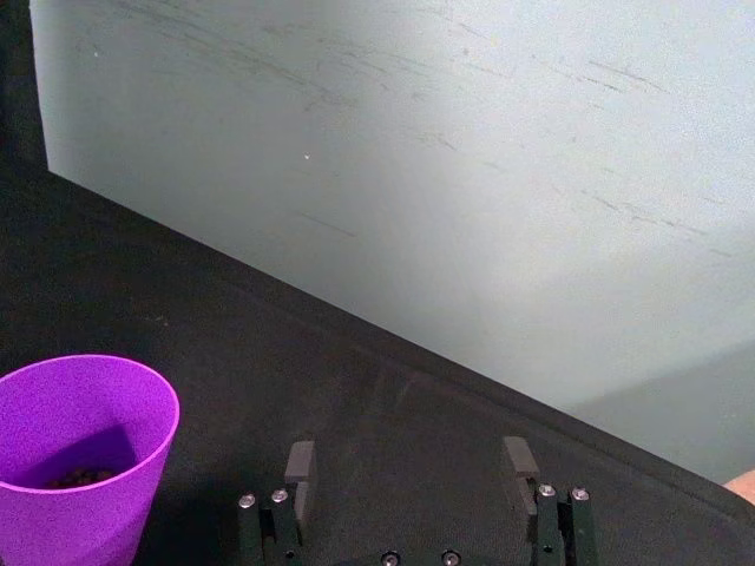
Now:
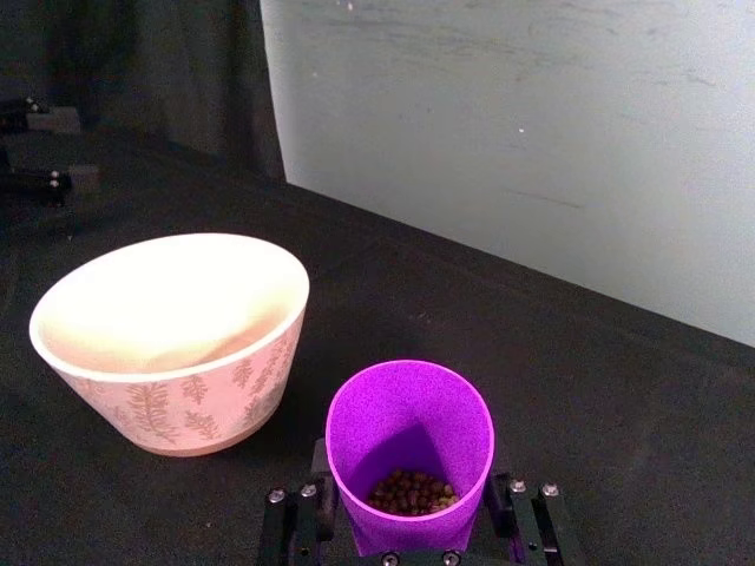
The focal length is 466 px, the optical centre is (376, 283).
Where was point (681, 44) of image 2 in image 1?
[434, 110]
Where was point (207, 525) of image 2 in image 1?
out of view
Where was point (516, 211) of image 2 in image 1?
[297, 233]
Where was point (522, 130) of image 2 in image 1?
[307, 157]
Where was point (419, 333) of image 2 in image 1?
[151, 336]
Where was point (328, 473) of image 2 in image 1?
on the gripper
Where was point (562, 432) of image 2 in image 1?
[277, 432]
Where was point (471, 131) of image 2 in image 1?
[260, 149]
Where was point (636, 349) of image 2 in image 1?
[362, 359]
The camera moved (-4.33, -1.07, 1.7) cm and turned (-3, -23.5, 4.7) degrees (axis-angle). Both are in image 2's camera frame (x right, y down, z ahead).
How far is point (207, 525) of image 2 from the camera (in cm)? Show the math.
In image 1: out of view, so can't triangulate
Depth ~ 21.8 cm
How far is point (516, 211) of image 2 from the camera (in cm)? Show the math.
In image 1: (297, 233)
Lens distortion: small
Corrected for the turn = (297, 233) rotated by (3, 23.5, -4.7) degrees = (486, 206)
Parallax in x = 486 - 516 = -30 px
Pixels from centre = 486 - 376 = 110 px
Depth = (focal length * move right - pixels from centre * move ahead) / parallax = (466 * (-4.33) - 110 * 1.7) / (-30) = (-2017.78 - 187) / (-30) = -2204.78 / (-30) = 73.5 cm
